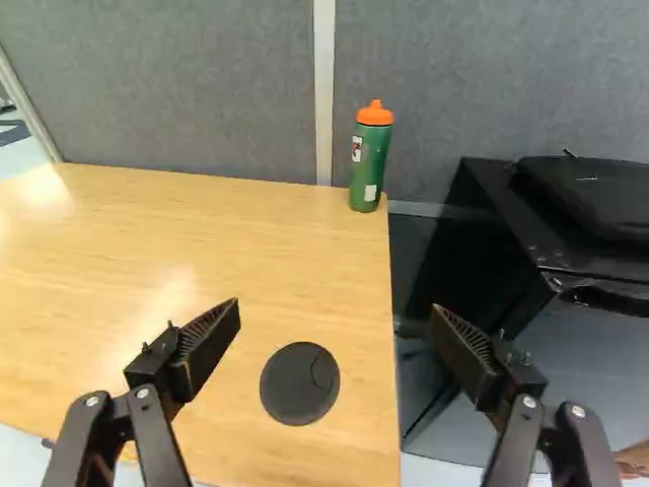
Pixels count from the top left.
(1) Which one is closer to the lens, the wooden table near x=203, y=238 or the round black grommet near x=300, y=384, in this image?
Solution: The round black grommet
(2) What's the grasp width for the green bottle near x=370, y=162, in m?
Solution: 0.068 metres
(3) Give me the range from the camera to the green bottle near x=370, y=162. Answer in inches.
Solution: 19.2 inches
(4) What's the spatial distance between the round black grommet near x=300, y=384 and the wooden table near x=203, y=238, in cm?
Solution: 34.6 centimetres
